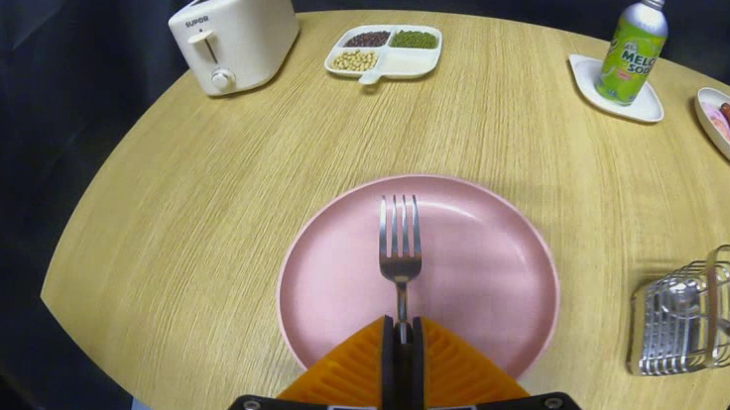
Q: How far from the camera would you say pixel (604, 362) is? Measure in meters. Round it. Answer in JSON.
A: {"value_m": 0.17}
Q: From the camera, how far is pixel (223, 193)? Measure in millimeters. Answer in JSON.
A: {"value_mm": 316}
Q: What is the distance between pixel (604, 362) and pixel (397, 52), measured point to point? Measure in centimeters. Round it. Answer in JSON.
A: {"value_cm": 46}
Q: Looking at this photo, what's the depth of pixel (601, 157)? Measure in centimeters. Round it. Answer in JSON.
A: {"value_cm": 27}
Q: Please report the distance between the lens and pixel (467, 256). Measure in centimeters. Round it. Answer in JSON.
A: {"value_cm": 24}
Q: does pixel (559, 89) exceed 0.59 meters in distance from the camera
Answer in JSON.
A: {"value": false}
